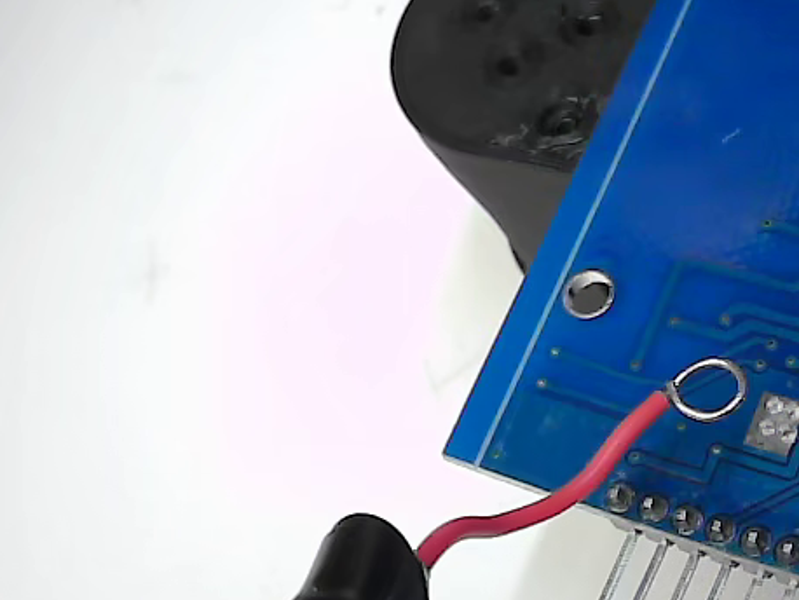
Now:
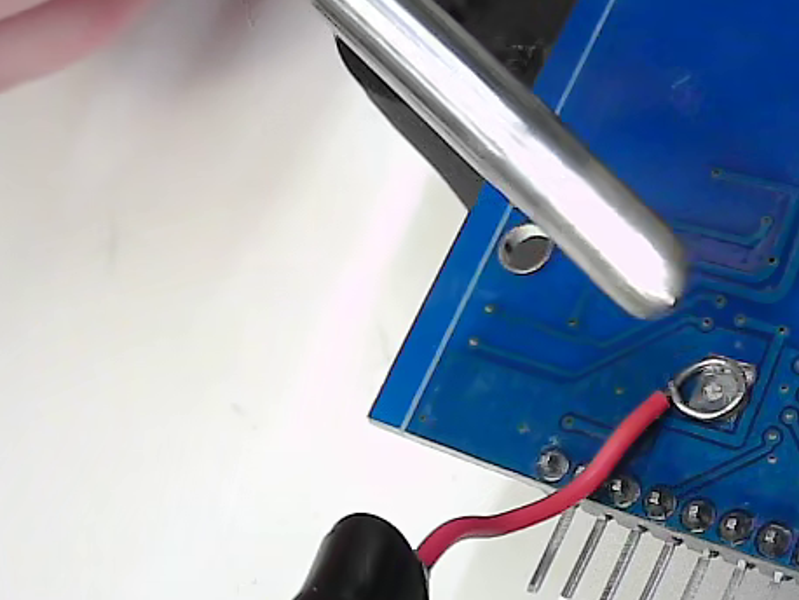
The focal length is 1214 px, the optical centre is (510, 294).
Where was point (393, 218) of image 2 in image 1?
[438, 252]
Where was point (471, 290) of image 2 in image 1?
[538, 333]
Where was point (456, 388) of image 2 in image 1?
[527, 425]
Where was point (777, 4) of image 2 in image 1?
out of view
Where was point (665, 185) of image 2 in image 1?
[718, 235]
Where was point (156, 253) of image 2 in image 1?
[203, 285]
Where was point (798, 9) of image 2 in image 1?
out of view
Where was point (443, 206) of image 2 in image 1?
[487, 240]
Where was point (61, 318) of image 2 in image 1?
[109, 347]
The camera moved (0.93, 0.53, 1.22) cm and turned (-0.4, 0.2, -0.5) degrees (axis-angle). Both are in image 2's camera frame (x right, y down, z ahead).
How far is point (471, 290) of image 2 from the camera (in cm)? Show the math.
Match in image 1: (538, 333)
Lens distortion: small
With the camera's turn undone = (538, 333) rotated by (0.4, -0.2, 0.5) degrees = (533, 325)
Parallax in x = 533 - 471 = 62 px
Pixels from centre = 533 - 510 = 23 px
Depth = (focal length × move right - pixels from centre × move ahead) / parallax = (1214 × 0.93 - 23 × 1.22) / 62 = (1129.02 - 28.06) / 62 = 1100.96 / 62 = 17.8 cm
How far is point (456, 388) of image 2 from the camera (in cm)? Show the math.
Match in image 1: (527, 425)
Lens distortion: small
With the camera's turn undone = (527, 425) rotated by (0.4, -0.2, 0.5) degrees = (522, 417)
Parallax in x = 522 - 456 = 66 px
Pixels from centre = 522 - 510 = 12 px
Depth = (focal length × move right - pixels from centre × move ahead) / parallax = (1214 × 0.93 - 12 × 1.22) / 66 = (1129.02 - 14.64) / 66 = 1114.38 / 66 = 16.9 cm
